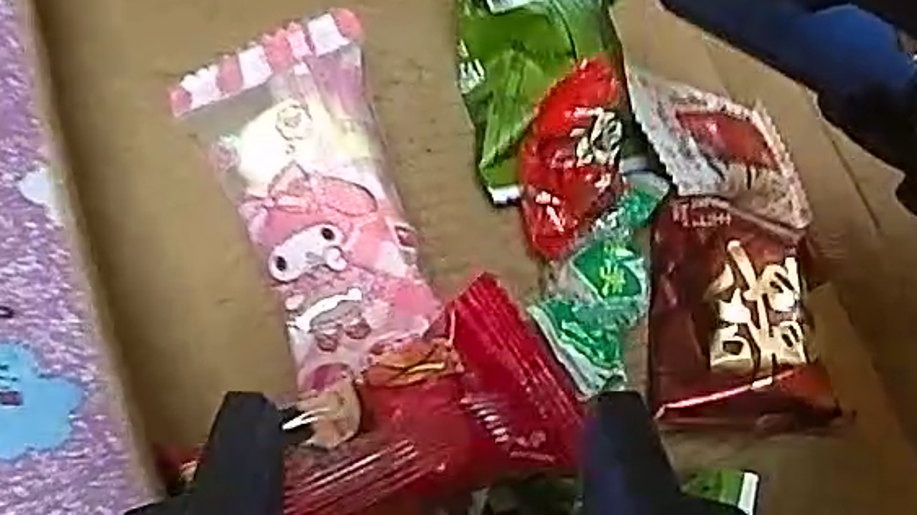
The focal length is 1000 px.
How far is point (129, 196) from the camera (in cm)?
18.7
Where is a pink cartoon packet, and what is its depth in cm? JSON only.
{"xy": [282, 116], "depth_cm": 18.7}
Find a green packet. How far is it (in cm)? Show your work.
Location: (526, 7)
Endpoints: (458, 58), (616, 46)
Size in pixels = √((616 − 458)² + (58 − 46)²) = 158 px
True size ≈ 3.6 cm
Depth = focal length × true size ÷ size in pixels = 1000 × 3.6 ÷ 158 = 22.8 cm
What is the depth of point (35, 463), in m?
0.153
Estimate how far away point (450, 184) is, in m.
0.221
